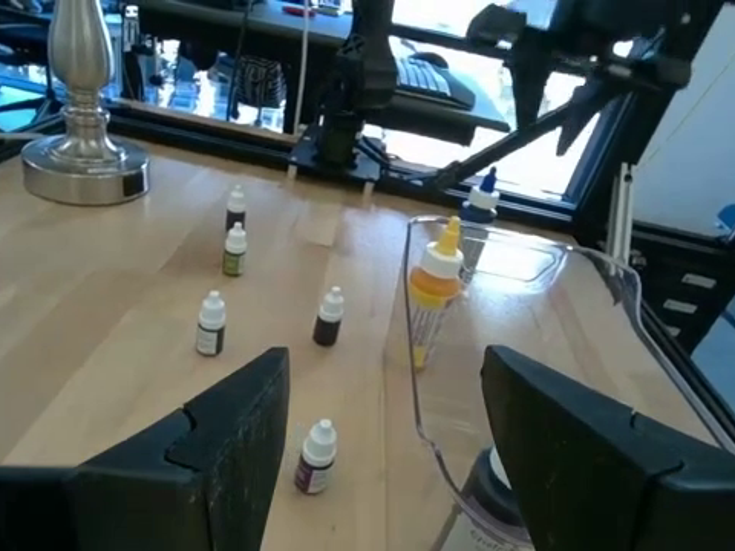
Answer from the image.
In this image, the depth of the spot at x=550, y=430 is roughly 3 inches.
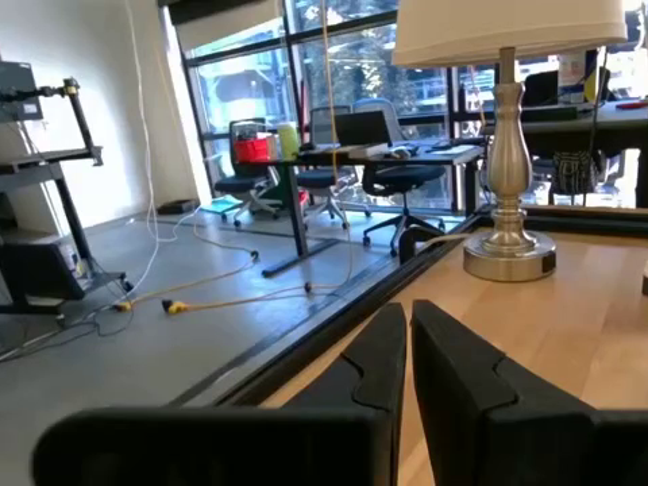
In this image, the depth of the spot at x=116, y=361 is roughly 94 inches.
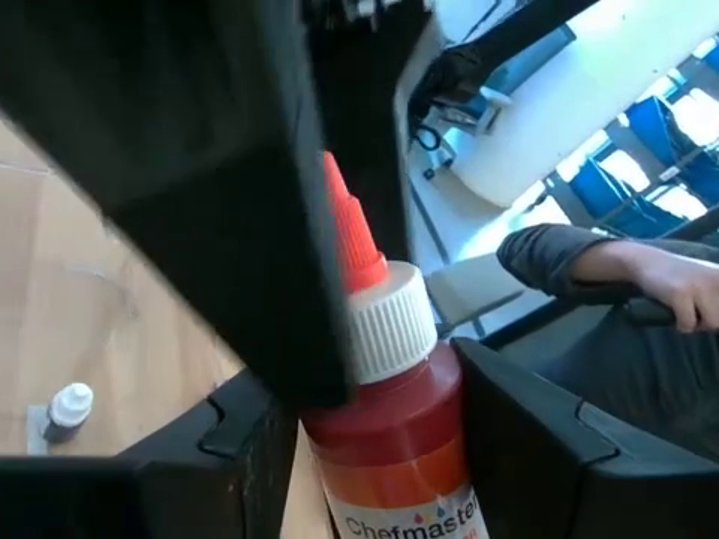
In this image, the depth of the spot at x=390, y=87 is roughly 5 inches.
